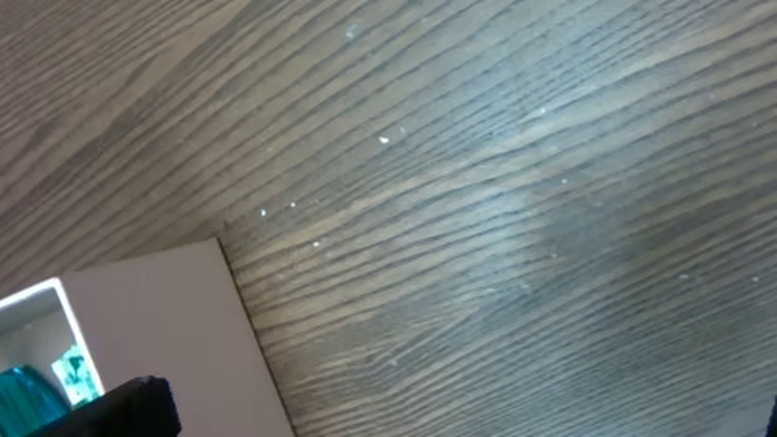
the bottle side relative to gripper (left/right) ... left
